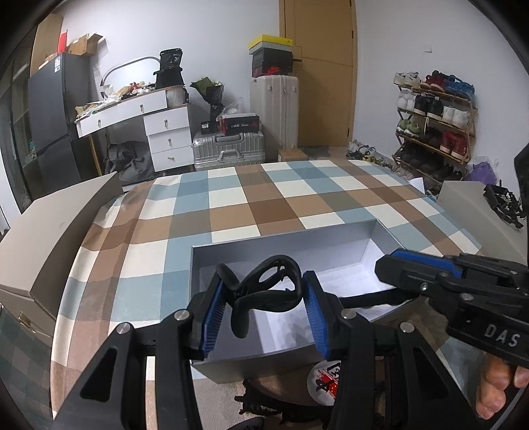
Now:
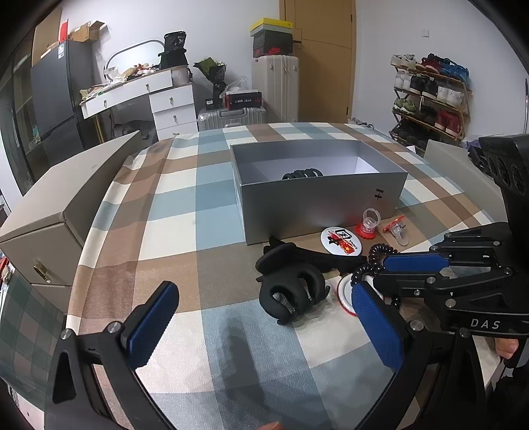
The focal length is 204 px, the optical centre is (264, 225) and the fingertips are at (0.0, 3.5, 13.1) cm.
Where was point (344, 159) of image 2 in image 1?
[352, 245]
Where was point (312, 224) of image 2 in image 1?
[300, 362]
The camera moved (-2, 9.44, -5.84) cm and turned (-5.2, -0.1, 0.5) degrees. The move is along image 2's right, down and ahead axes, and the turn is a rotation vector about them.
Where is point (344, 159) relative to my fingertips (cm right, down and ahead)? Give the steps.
Same point in image 1: (352, 245)
Lens distortion: too large to triangulate
Depth ≈ 26.1 cm
Right of the camera ≈ 11.2 cm
Down from the camera ≈ -9.4 cm
Offset = (right, down, depth) - fingertips = (11.2, -9.4, 26.1) - (0.0, 3.5, 13.1) = (11.2, -12.9, 13.0) cm
Is that point where the fingertips would close? no
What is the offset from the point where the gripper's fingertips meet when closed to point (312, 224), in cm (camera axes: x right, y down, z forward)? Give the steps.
Same point in image 1: (300, 362)
Lens distortion: too large to triangulate
Depth ≈ 19.3 cm
Right of the camera = (x - centre x) · depth / focal length = (312 - 264) · 19.3 / 204 = 4.5 cm
Down from the camera = (y - centre y) · depth / focal length = (224 - 225) · 19.3 / 204 = -0.1 cm
Offset = (right, down, depth) - fingertips = (4.5, -0.1, 19.3) - (0.0, 3.5, 13.1) = (4.5, -3.6, 6.2) cm
Is that point where the fingertips would close? no
